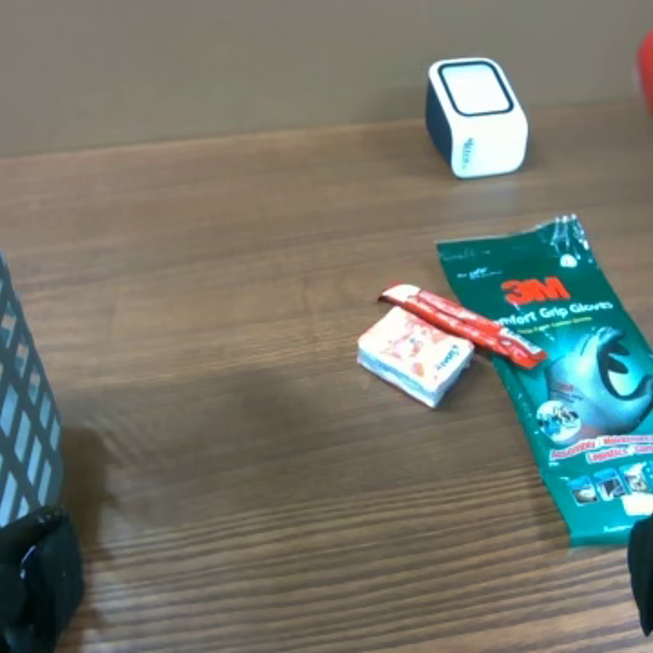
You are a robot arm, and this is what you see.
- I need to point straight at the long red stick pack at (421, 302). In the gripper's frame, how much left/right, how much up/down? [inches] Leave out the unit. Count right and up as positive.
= 1.8, -4.9
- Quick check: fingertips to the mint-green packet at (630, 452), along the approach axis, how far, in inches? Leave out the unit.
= 9.5
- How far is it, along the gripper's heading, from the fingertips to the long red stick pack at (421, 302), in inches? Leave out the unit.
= 15.0
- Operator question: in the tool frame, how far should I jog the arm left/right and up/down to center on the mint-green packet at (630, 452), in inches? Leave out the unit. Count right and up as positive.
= 6.9, -6.8
